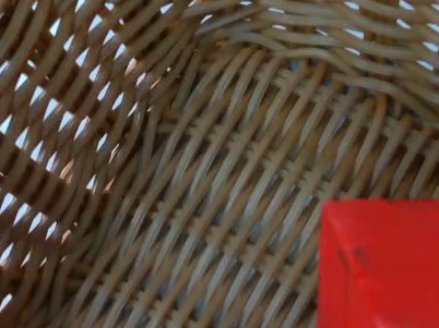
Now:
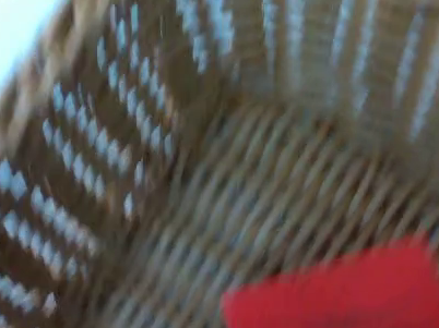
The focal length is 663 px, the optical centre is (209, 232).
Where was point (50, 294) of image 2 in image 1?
[8, 295]
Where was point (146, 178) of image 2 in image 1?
[110, 147]
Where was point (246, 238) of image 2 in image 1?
[233, 209]
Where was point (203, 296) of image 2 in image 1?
[186, 282]
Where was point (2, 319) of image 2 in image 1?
out of view
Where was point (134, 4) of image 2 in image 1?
out of view
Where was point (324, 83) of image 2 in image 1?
[314, 15]
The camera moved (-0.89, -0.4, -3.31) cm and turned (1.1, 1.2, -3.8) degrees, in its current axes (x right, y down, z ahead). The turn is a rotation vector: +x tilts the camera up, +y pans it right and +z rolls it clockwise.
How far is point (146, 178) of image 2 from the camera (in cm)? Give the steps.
Match in image 1: (110, 147)
Lens distortion: small
With the camera's turn undone = (110, 147) rotated by (-1.1, -1.2, 3.8) degrees = (101, 153)
Disparity in x = 101 - 146 = -45 px
Pixels from centre = 101 - 209 = -108 px
Depth = (focal length * move right - pixels from centre * move ahead) / disparity = (663 * (-0.89) - (-108) * (-3.31)) / (-45) = (-590.07 - 357.48) / (-45) = -947.55 / (-45) = 21.1 cm
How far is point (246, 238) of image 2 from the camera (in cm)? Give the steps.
Match in image 1: (233, 209)
Lens distortion: small
With the camera's turn undone = (233, 209) rotated by (-1.1, -1.2, 3.8) degrees = (220, 223)
Disparity in x = 220 - 246 = -26 px
Pixels from centre = 220 - 209 = 11 px
Depth = (focal length * move right - pixels from centre * move ahead) / disparity = (663 * (-0.89) - 11 * (-3.31)) / (-26) = (-590.07 - (-36.41)) / (-26) = -553.66 / (-26) = 21.3 cm
